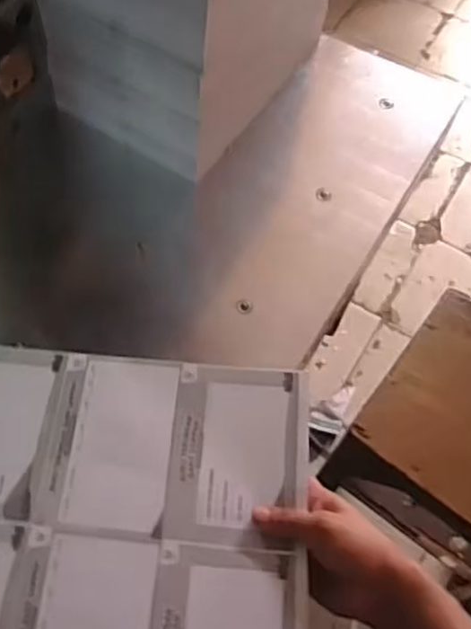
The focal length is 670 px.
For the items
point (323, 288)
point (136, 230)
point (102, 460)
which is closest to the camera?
point (102, 460)

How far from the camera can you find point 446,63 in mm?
2128

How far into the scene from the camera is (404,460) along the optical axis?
903 mm

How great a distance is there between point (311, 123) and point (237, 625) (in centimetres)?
56.4

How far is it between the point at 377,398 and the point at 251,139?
39.0 centimetres

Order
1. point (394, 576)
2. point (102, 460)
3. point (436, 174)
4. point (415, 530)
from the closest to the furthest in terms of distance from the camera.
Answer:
point (394, 576) → point (102, 460) → point (415, 530) → point (436, 174)

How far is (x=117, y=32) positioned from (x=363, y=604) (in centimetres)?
55.5

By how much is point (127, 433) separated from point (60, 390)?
0.07 meters

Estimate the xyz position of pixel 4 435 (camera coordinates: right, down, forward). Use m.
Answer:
(-0.205, 0.105, 0.590)

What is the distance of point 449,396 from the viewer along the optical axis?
91.5 cm

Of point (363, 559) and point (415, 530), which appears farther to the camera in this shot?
point (415, 530)

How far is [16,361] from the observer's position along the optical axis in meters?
0.62

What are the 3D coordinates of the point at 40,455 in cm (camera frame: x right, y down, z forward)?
(-17.1, 12.0, 58.5)

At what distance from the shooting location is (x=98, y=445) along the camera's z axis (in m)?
0.59

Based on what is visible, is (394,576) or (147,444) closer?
(394,576)

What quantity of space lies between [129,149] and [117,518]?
1.409 feet

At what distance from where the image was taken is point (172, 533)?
0.57m

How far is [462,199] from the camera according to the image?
184.2 centimetres

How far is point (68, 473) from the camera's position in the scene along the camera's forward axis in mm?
583

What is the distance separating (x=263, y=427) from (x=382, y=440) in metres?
0.36

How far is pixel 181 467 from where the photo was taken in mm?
591

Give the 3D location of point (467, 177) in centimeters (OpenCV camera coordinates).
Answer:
(64.2, -38.8, 188.2)

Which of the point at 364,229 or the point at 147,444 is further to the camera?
the point at 364,229
